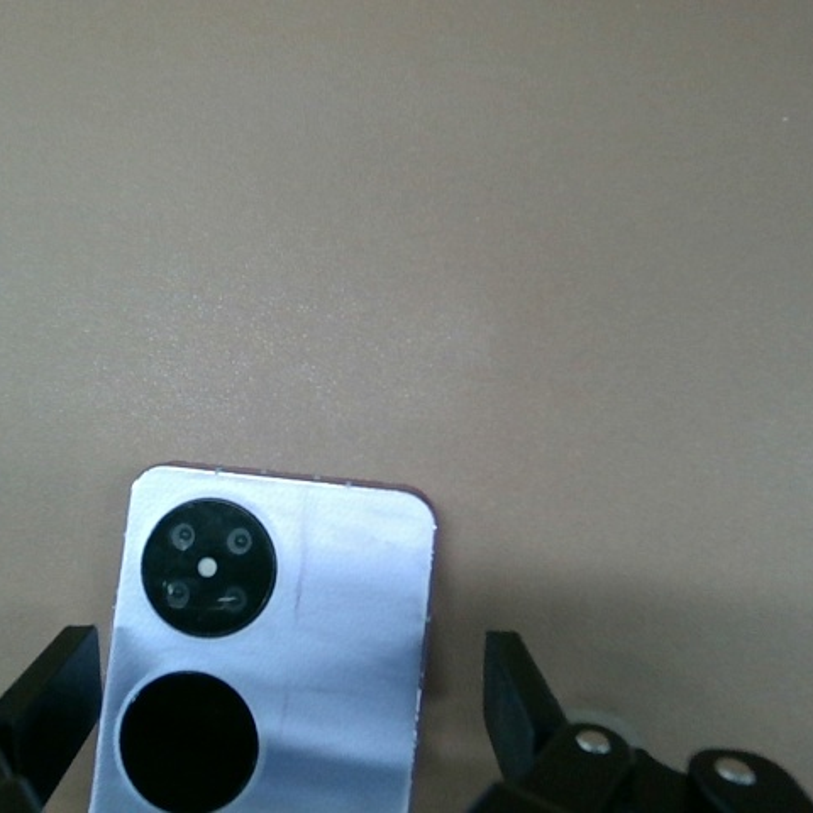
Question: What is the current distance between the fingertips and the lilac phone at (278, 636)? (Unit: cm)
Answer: 1.0 centimetres

